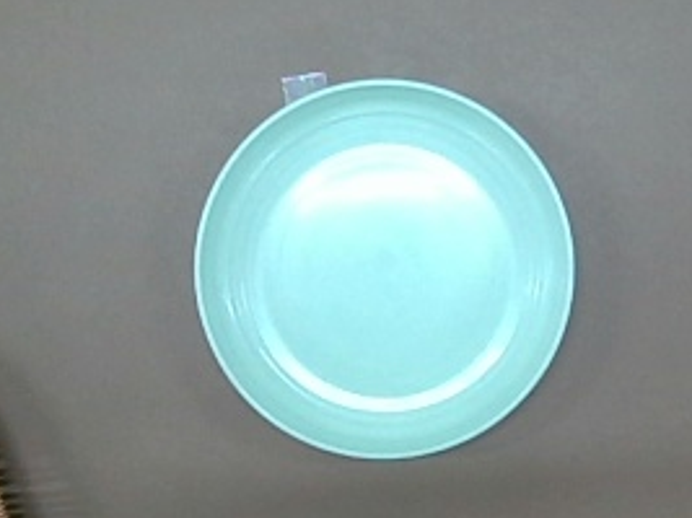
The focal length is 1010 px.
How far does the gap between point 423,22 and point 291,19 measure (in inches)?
2.77

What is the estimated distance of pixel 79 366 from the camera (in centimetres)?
56.4

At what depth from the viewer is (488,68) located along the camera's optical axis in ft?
1.791

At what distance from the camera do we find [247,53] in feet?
1.826

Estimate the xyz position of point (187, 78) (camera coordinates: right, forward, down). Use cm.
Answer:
(-8.4, 55.9, -9.5)

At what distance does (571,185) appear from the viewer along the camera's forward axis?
0.541m

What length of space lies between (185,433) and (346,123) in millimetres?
191

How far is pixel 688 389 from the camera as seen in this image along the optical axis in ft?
1.754

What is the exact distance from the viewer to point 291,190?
54.7 centimetres

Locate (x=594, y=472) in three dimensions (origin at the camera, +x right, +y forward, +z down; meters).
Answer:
(0.137, 0.538, 0.118)

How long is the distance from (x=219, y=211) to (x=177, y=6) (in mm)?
114

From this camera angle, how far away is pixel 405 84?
0.527 meters

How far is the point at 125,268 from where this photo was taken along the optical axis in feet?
1.843

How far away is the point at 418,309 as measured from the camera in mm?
541

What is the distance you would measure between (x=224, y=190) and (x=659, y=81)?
238mm

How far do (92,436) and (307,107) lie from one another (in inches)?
8.54

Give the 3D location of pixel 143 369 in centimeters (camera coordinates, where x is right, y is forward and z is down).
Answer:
(-11.1, 56.1, 6.2)

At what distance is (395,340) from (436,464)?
0.241 ft
